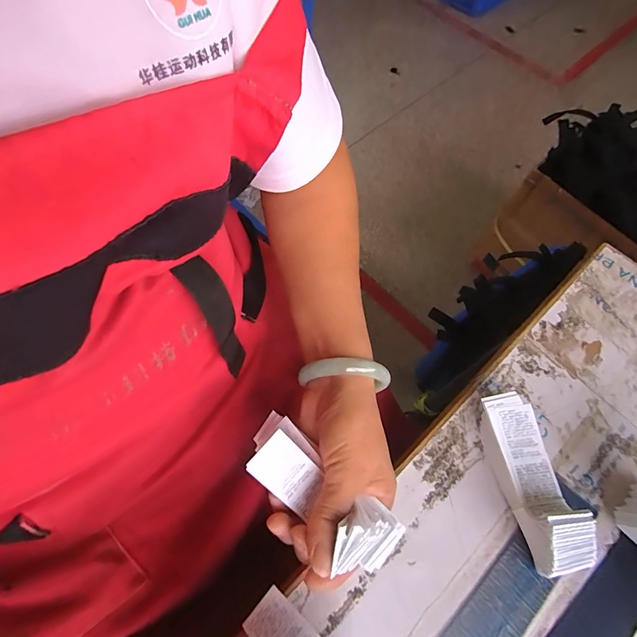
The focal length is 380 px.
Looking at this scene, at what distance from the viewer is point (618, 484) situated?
0.302 metres

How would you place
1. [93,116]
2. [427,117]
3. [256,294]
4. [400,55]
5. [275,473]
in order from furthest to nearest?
[400,55], [427,117], [256,294], [275,473], [93,116]

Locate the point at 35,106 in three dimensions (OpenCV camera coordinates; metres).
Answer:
(-0.115, -0.086, 0.154)

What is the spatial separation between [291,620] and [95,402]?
0.636ft

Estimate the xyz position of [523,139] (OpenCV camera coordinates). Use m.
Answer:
(0.782, -0.685, 1.446)

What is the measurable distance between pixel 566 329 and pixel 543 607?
0.747ft

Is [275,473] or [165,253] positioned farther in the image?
[275,473]

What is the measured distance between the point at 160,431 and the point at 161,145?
0.624 ft

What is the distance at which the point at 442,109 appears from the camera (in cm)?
155.0

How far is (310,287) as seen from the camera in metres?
0.305

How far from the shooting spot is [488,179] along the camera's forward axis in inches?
54.83

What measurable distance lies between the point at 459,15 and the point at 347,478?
233.3cm

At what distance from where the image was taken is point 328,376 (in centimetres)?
27.5

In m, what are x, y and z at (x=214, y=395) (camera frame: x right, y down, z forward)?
(-0.082, 0.060, 0.297)

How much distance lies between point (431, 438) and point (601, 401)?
0.158 meters

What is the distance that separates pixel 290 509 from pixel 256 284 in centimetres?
19.3

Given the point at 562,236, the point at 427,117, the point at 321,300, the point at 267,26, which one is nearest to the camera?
the point at 267,26

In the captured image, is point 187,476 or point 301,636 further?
point 187,476

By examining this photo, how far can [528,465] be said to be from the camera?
0.286 meters

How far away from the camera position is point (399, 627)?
25.9cm

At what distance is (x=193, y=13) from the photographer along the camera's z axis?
0.169m

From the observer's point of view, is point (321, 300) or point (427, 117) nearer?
point (321, 300)

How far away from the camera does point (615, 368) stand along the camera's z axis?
0.346 metres
